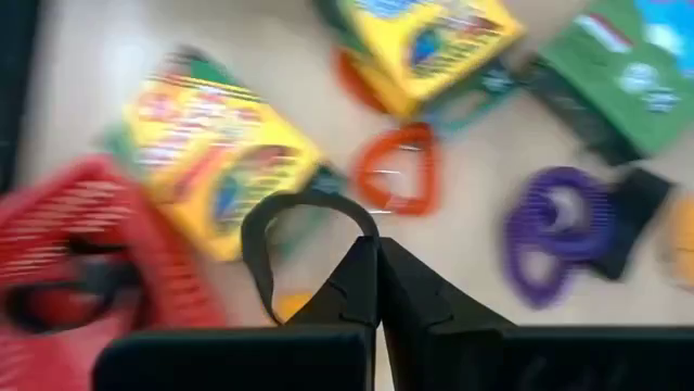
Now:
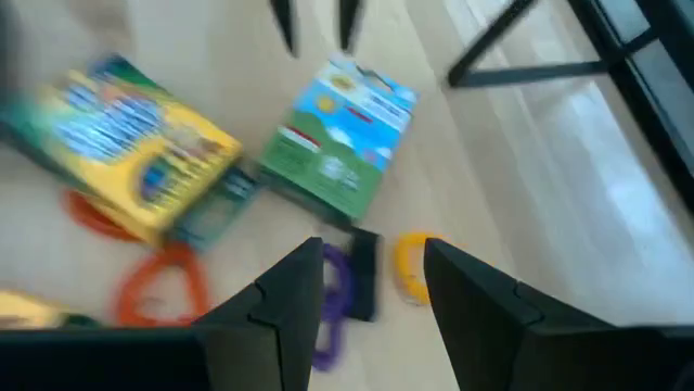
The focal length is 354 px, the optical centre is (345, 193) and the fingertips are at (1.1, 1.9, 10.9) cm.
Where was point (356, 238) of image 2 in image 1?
[629, 182]
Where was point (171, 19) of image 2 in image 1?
out of view
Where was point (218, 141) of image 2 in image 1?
[495, 18]
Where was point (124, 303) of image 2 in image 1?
[364, 169]
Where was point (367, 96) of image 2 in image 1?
out of view
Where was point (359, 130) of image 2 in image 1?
out of view
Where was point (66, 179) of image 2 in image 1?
[344, 35]
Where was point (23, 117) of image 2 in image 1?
out of view
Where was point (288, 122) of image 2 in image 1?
[595, 7]
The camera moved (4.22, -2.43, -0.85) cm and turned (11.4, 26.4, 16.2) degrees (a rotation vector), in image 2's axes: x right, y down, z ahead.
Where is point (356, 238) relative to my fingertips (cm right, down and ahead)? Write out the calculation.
Match in image 1: (629, 182)
Lens distortion: small
Without the rotation = (629, 182) rotated by (-11.4, -26.4, -16.2) degrees = (421, 205)
Disparity in x = 421 - 356 = 65 px
Pixels from centre = 421 - 345 = 76 px
Depth = (focal length × move right - pixels from centre × move ahead) / disparity = (354 × 4.22 - 76 × (-0.85)) / 65 = (1493.88 - (-64.6)) / 65 = 1558.48 / 65 = 24.0 cm
Right of the camera = (x - centre x) × depth / focal length = (356 - 345) × 24.0 / 354 = 0.7 cm
Down from the camera = (y - centre y) × depth / focal length = (238 - 193) × 24.0 / 354 = 3.1 cm
Offset = (right, down, depth) - fingertips = (0.7, 3.1, 24.0) - (1.1, 1.9, 10.9) = (-0.4, 1.2, 13.1) cm
Is that point where the fingertips would close? no
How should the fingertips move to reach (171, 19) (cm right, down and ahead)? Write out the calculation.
Match in image 1: out of view, so can't triangulate
Depth ≈ 25.7 cm
Right of the camera ≈ -12.8 cm
Down from the camera ≈ -12.8 cm
Offset = (right, down, depth) - fingertips = (-12.8, -12.8, 25.7) - (1.1, 1.9, 10.9) = (-13.9, -14.7, 14.8) cm
Is that point where the fingertips would close? no
